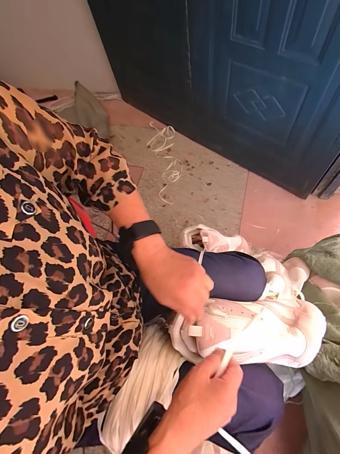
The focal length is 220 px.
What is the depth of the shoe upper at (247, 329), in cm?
38.1
